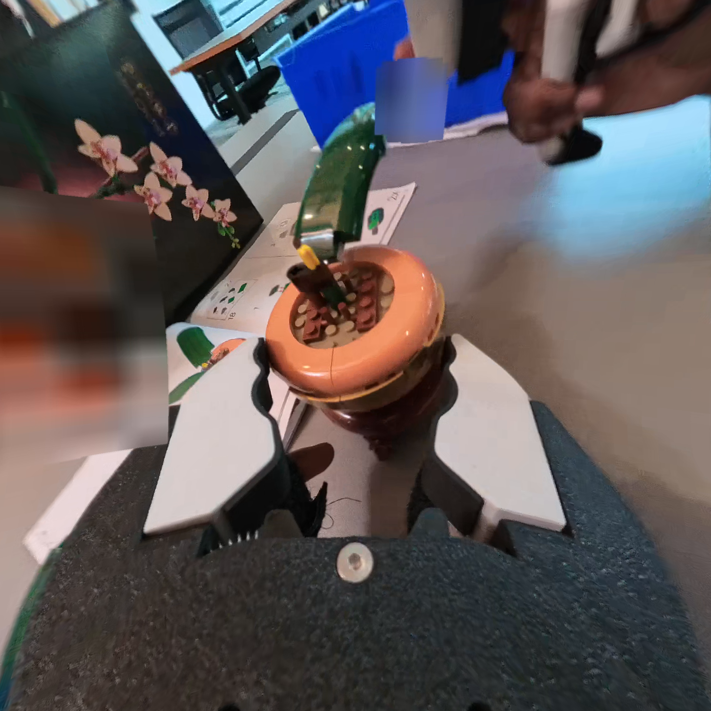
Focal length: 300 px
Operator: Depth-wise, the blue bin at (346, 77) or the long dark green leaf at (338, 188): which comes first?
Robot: the long dark green leaf
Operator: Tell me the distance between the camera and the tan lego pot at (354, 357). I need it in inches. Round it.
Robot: 4 inches
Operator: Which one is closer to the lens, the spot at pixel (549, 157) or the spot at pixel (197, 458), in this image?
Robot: the spot at pixel (197, 458)
